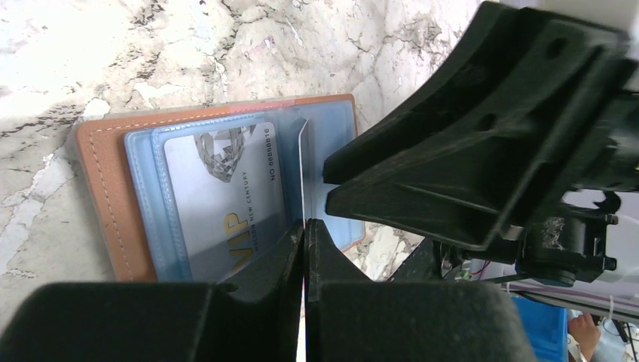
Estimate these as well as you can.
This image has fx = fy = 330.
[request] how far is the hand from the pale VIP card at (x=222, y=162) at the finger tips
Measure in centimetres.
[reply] ~4.6 cm
